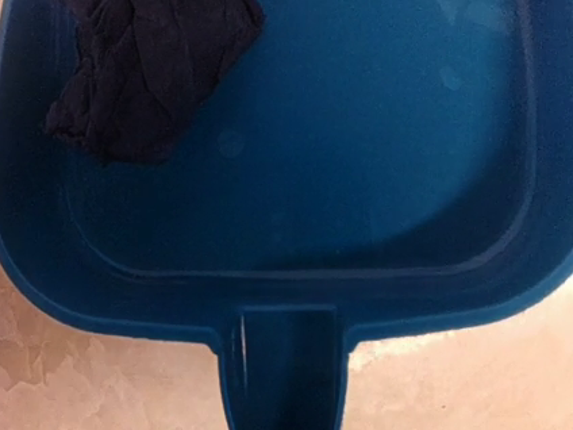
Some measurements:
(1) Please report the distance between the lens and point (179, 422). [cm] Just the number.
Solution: 20.0
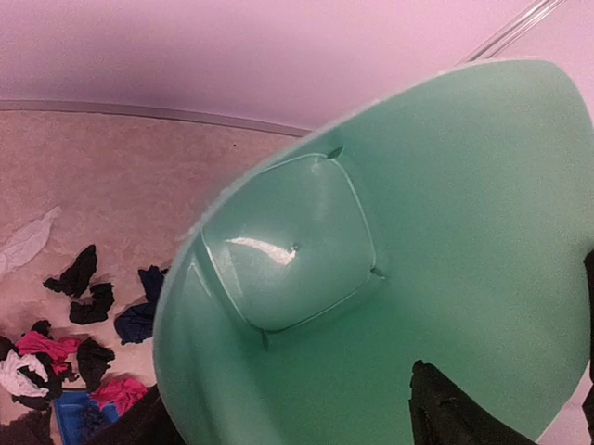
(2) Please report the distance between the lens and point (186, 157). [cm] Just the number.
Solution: 46.2
